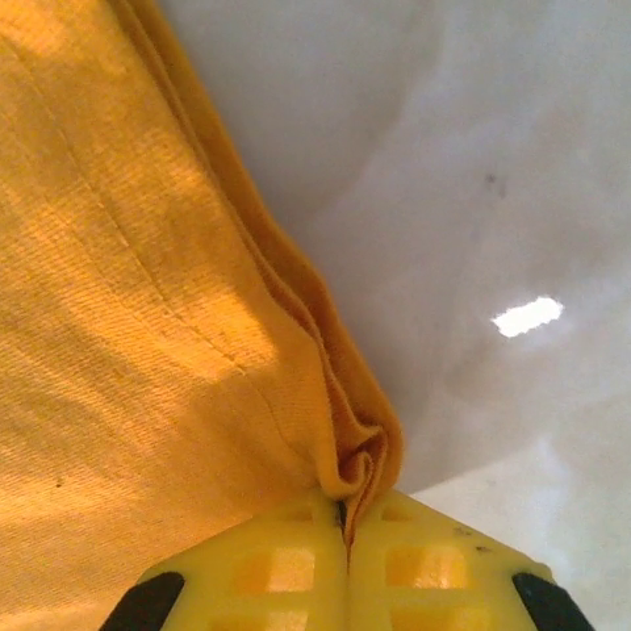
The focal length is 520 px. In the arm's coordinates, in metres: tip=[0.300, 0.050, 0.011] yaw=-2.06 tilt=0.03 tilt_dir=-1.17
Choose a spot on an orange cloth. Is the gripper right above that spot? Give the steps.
Orange cloth: at (146, 373)
Going straight down, the gripper lands at: (350, 504)
Error right in the image ≈ -0.032 m
Error up in the image ≈ 0.030 m
Image right, in the arm's axes = (cos(yaw), sin(yaw)) = (cos(-2.06), sin(-2.06)) = (-0.470, -0.883)
Image up, in the arm's axes = (-sin(yaw), cos(yaw)) = (0.883, -0.470)
Move = error right × image right + error up × image up = -0.032 × (-0.470, -0.883) + 0.030 × (0.883, -0.470) = (0.042, 0.014) m
Goal = tip + move = (0.300, 0.050) + (0.042, 0.014) = (0.342, 0.064) m
Distance to move = √(0.042² + 0.014²) = 0.044 m
Lined up (within 0.02 m)? 0.044 ≥ 0.02, so no
